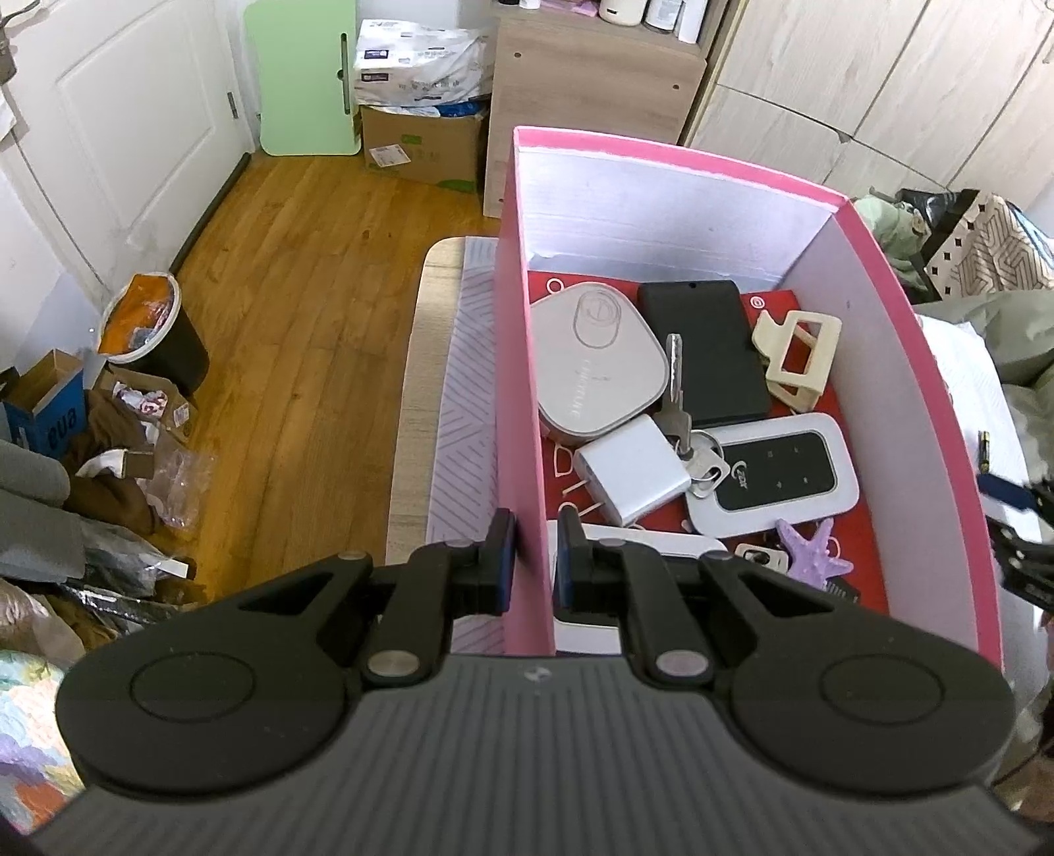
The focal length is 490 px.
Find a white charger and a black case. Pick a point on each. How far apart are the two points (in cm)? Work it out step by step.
White charger: pixel (631, 471), depth ≈ 22.7 cm
Black case: pixel (722, 384), depth ≈ 24.9 cm
Offset in the image plane ≈ 6.9 cm
Depth offset = 24.9 - 22.7 = 2.2 cm
Total distance = √(offset in the image plane² + depth offset²) = √(6.9² + 2.2²) = 7.2 cm
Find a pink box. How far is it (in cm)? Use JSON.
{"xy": [591, 203], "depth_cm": 25.1}
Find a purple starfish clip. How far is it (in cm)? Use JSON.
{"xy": [814, 565], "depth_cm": 19.6}
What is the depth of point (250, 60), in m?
1.043
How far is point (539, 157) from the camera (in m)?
0.222
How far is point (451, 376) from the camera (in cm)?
26.5
